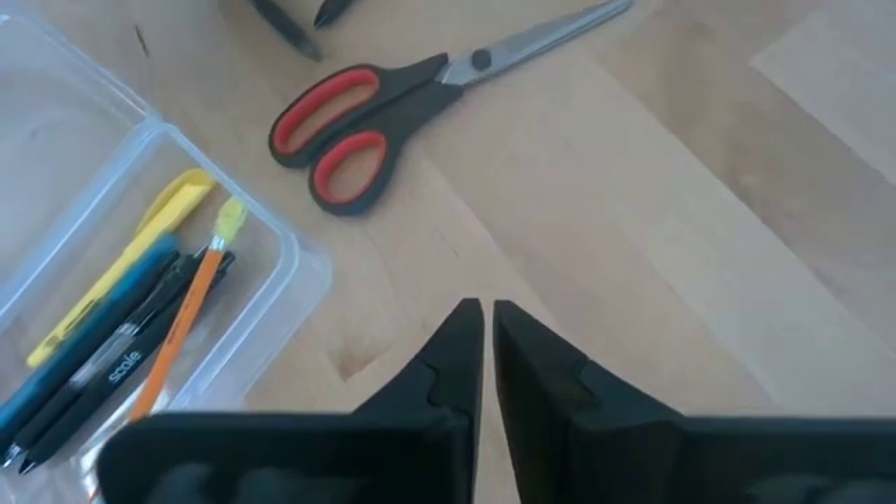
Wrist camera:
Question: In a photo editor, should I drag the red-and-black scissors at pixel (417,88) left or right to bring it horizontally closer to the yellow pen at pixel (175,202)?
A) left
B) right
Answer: A

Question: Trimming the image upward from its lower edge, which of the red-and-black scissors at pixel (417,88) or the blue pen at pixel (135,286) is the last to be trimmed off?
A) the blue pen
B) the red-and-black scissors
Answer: B

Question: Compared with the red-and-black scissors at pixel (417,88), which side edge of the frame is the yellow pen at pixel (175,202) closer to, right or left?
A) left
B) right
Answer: A

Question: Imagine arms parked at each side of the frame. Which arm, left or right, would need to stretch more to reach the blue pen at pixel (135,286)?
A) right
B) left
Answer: A

